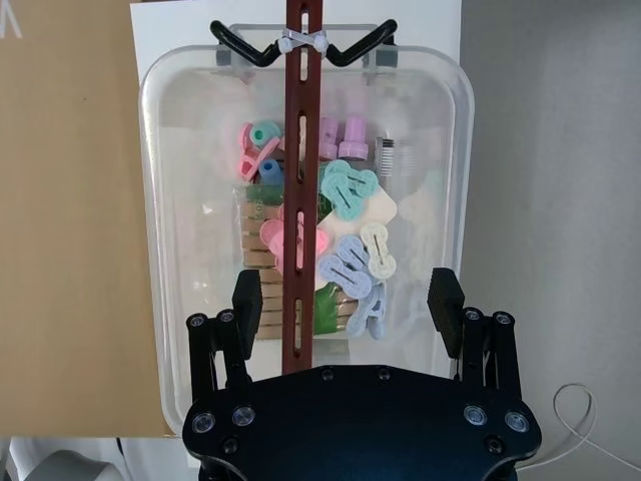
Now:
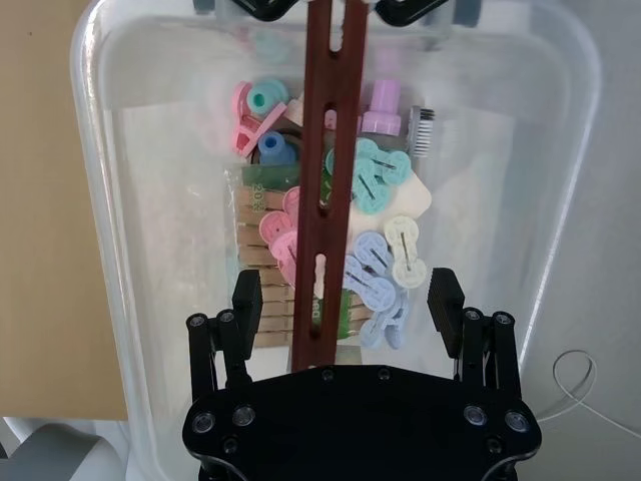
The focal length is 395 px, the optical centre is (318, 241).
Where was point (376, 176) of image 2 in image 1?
[350, 189]
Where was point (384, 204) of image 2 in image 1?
[358, 212]
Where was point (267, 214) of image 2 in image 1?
[266, 222]
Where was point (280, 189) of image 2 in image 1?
[276, 204]
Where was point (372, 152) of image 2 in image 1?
[345, 170]
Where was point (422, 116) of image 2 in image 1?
[384, 144]
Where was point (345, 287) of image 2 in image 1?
[329, 279]
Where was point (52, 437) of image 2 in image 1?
[64, 461]
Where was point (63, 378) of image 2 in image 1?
[81, 394]
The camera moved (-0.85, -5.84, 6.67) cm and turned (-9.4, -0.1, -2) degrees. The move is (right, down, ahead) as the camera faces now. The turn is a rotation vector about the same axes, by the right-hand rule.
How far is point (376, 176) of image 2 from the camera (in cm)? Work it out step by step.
Match in image 1: (350, 189)
Lens distortion: small
With the camera's turn undone = (350, 189) rotated by (9.4, 0.1, 2) degrees = (355, 122)
Disparity in y = 122 - 176 = -54 px
Pixels from centre = 122 - 241 = -119 px
Depth = (focal length * move down - pixels from centre * move ahead) / disparity = (395 * (-5.84) - (-119) * 6.67) / (-54) = (-2306.8 - (-793.73)) / (-54) = -1513.07 / (-54) = 28.0 cm
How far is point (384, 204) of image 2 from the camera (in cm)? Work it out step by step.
Match in image 1: (358, 212)
Lens distortion: small
With the camera's turn undone = (358, 212) rotated by (9.4, 0.1, 2) degrees = (362, 147)
Disparity in y = 147 - 204 = -57 px
Pixels from centre = 147 - 241 = -94 px
Depth = (focal length * move down - pixels from centre * move ahead) / disparity = (395 * (-5.84) - (-94) * 6.67) / (-57) = (-2306.8 - (-626.98)) / (-57) = -1679.82 / (-57) = 29.5 cm
